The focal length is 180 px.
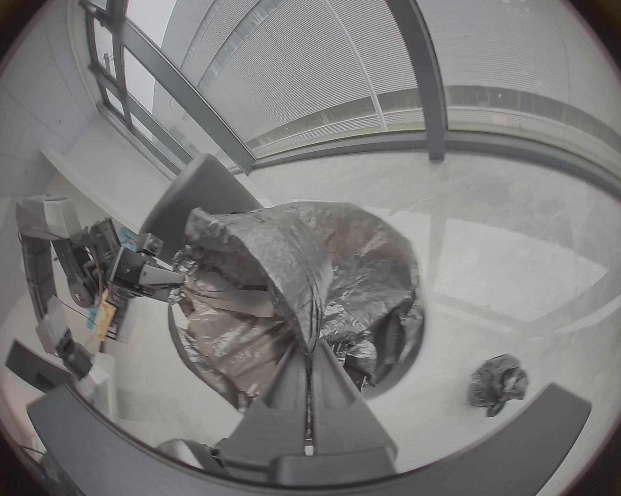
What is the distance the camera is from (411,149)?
63.6cm

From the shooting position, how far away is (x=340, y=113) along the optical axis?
0.730 meters

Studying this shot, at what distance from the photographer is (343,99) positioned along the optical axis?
2.147 feet

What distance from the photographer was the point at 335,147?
0.866 meters

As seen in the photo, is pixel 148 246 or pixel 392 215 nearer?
pixel 148 246

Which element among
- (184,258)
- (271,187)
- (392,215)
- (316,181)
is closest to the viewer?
(184,258)

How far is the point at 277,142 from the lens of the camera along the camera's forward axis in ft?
3.730

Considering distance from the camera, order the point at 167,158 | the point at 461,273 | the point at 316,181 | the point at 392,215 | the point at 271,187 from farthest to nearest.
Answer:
the point at 167,158
the point at 271,187
the point at 316,181
the point at 392,215
the point at 461,273

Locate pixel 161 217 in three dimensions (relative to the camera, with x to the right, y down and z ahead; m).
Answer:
(-0.301, -0.061, 0.284)

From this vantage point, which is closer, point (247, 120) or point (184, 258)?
point (184, 258)

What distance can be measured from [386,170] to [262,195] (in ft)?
2.480

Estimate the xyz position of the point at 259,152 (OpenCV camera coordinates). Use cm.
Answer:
(-43.3, -81.5, 133.9)

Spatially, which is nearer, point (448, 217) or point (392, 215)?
point (448, 217)

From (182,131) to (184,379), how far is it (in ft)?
7.765

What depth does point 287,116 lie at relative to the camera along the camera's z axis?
88.8cm

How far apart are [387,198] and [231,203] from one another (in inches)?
19.71

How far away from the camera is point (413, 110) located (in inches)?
21.46

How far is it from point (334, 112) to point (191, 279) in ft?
3.115

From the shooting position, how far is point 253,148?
4.338 feet

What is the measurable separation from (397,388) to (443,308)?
20.6cm

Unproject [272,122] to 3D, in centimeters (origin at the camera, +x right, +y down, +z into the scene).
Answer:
(-24.7, -82.1, 97.7)

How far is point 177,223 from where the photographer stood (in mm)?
308

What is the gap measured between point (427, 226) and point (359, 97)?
2.079ft
